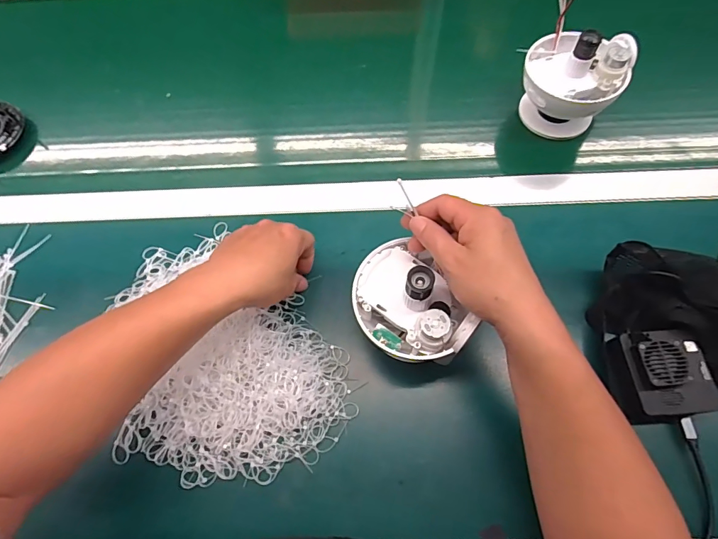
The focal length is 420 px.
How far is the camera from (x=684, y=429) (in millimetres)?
389

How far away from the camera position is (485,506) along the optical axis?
0.378 metres

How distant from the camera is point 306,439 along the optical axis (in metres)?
0.403

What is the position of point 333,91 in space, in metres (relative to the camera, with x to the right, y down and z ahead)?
(-0.051, -0.359, 0.842)

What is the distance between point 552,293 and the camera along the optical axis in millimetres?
460

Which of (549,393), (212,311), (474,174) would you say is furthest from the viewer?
(474,174)

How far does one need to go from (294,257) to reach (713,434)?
458mm

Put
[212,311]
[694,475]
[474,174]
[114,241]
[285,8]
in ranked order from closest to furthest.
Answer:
[212,311]
[694,475]
[114,241]
[474,174]
[285,8]

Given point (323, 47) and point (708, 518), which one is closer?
point (708, 518)

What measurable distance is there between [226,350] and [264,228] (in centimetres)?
12.8

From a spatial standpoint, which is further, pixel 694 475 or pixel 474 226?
pixel 694 475

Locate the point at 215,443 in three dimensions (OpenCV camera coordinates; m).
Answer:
(-0.136, 0.165, 0.397)

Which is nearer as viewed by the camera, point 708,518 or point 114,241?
point 708,518

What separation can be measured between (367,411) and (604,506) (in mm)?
208

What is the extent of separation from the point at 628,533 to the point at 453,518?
149 mm

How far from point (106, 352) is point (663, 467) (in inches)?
19.84

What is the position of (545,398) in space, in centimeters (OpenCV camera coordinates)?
(13.4, 9.2, 30.0)

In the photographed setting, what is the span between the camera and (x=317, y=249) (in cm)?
48.9

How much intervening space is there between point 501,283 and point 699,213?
34.2 centimetres

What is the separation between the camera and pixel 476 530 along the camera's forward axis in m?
0.373

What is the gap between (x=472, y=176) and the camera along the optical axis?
564 mm

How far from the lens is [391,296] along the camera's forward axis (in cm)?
39.1

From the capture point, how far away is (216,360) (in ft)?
1.342
